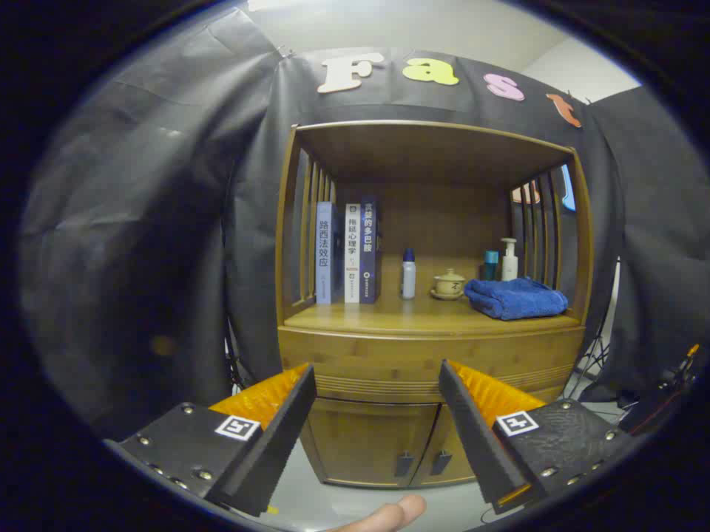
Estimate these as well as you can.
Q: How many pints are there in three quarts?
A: Six pints
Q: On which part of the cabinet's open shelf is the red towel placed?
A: The towel on the right side of the shelf is blue, not red.
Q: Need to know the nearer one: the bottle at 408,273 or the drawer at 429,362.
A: drawer
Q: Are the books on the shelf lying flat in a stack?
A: No, the books are standing upright.
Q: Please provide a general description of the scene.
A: A wooden cabinet with an open shelf stands in front of dark sheeting, with colorful letters mounted above it. The shelf holds upright books, a few bottles, a small lidded pot and a piece of blue fabric. Two gripper jaws with square markers extend into the lower part of the view.
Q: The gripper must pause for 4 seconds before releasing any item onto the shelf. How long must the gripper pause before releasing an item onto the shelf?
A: The gripper must pause for 4 seconds.
